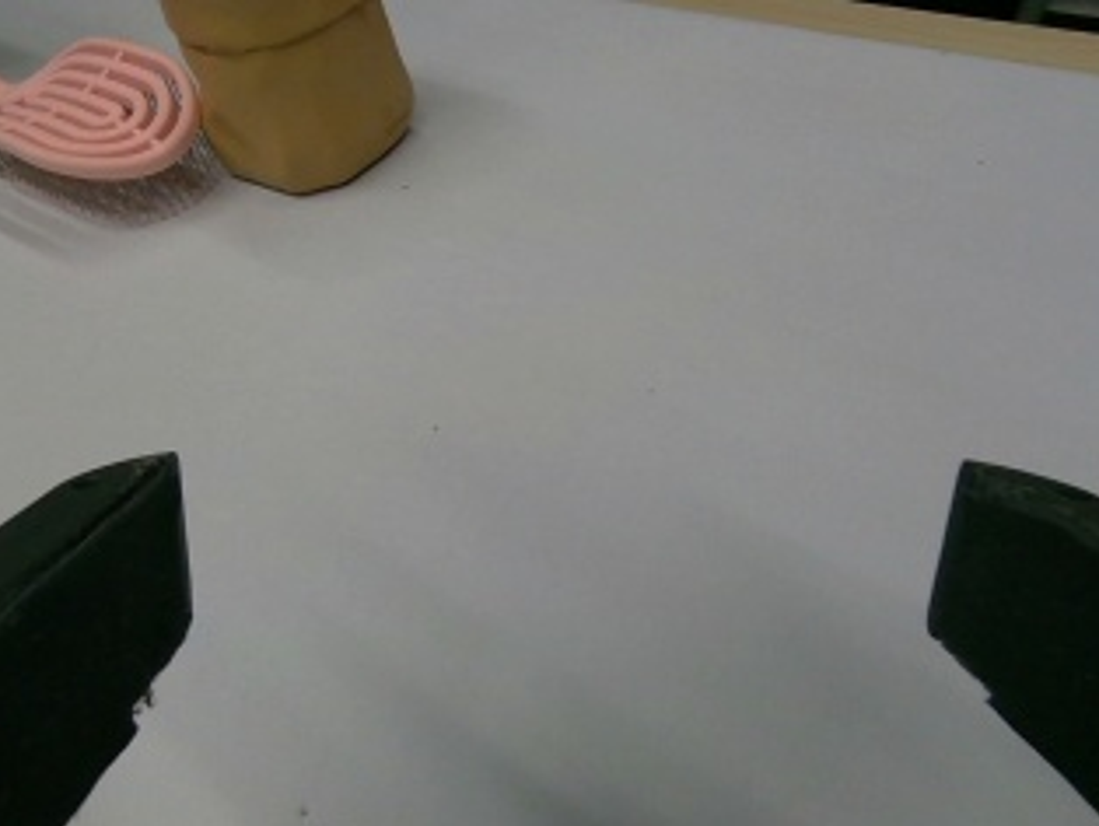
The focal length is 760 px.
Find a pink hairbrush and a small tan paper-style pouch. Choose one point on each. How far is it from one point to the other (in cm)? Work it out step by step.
Pink hairbrush: pixel (89, 134), depth ≈ 28.5 cm
Small tan paper-style pouch: pixel (295, 61), depth ≈ 26.0 cm
Offset in the image plane ≈ 8.6 cm
Depth offset = 28.5 − 26.0 = 2.5 cm
Total distance = √(offset in the image plane² + depth offset²) = √(8.6² + 2.5²) = 9.0 cm
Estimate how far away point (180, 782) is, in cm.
15.5
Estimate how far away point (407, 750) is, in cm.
15.4
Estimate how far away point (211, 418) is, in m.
0.224
